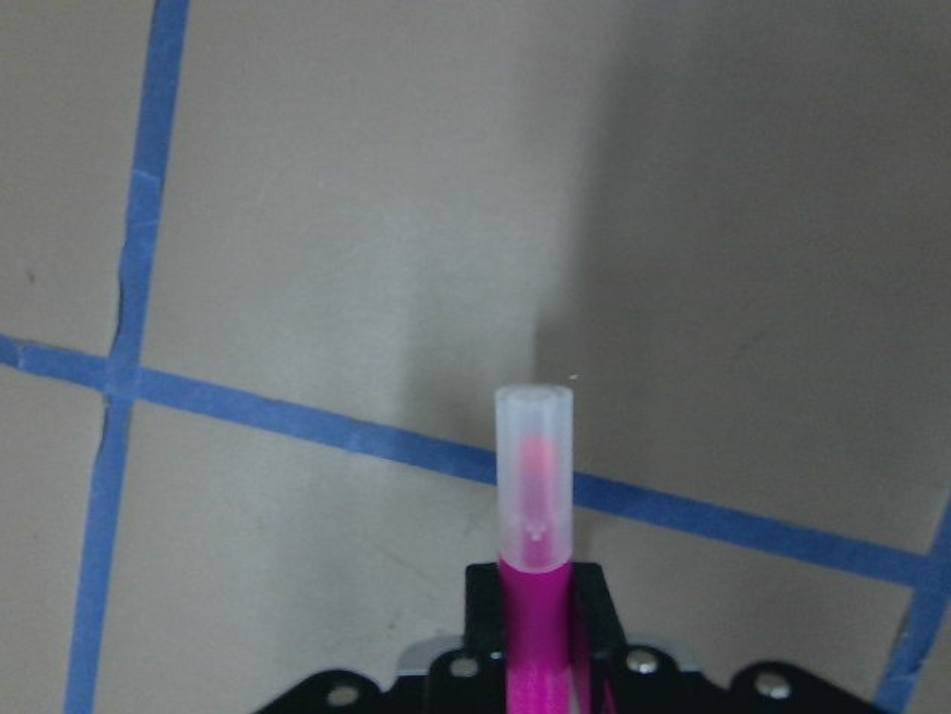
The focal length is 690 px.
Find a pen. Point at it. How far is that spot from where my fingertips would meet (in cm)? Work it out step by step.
Where the fingertips would meet: at (533, 607), depth ≈ 16.0 cm
Pen: at (532, 412), depth ≈ 14.4 cm
Ahead = object depth − fingertip depth = 14.4 − 16.0 = -1.6 cm
Right of the fingertips ≈ -0.1 cm
Down from the fingertips ≈ -4.6 cm
Total distance = √(ahead² + right² + down²) = √((-1.6)² + (-0.1)² + (-4.6)²) = 4.9 cm
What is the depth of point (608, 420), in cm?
19.5
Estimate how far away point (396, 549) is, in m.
0.207
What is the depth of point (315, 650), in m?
0.216
